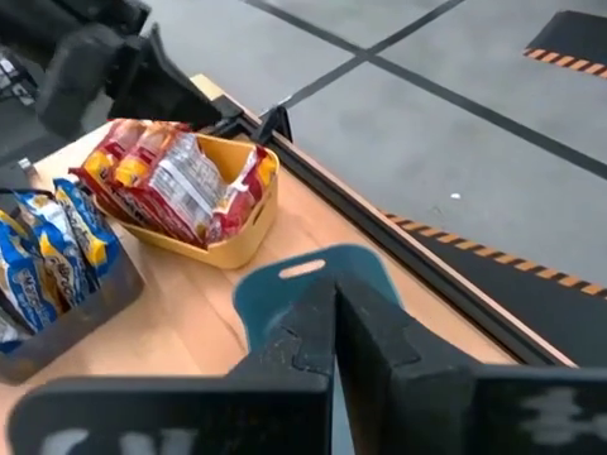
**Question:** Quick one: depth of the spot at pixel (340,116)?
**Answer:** Roughly 6.3 feet from the viewpoint.

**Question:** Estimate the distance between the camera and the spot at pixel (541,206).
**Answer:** Maybe 5.0 feet.

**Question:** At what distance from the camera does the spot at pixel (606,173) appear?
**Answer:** Around 5.2 feet.

